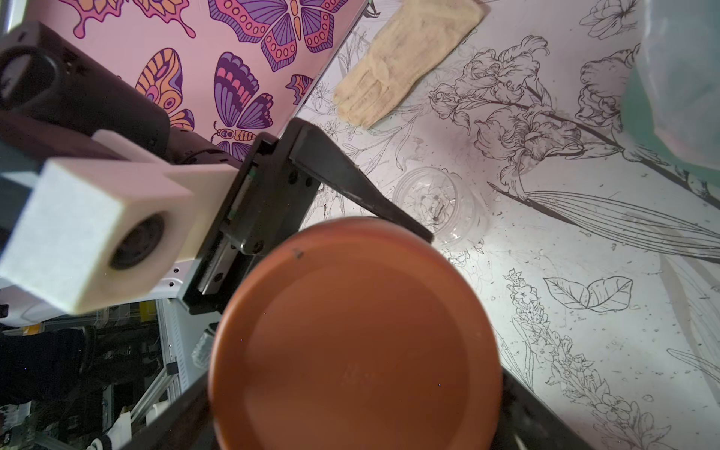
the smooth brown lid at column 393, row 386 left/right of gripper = right
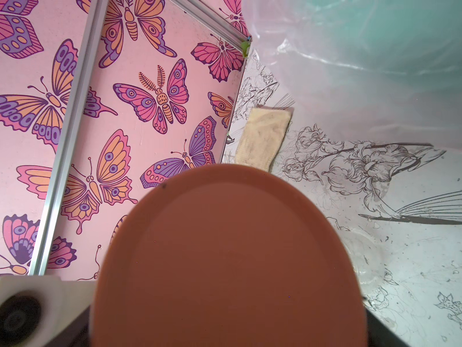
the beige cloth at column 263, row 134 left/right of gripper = right
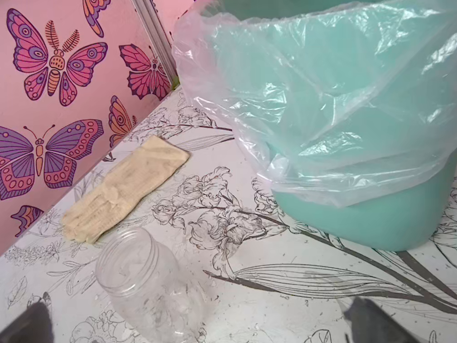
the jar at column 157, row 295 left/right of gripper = left
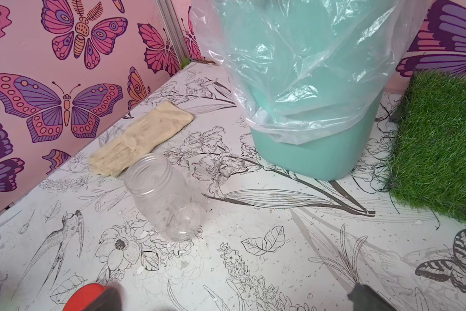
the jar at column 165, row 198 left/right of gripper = left
